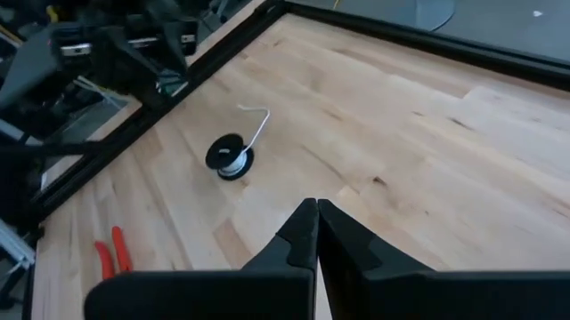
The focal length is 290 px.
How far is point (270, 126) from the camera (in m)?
0.48
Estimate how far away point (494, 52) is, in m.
0.36
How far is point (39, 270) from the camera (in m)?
0.52
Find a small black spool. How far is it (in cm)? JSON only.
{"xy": [224, 151], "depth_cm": 43.7}
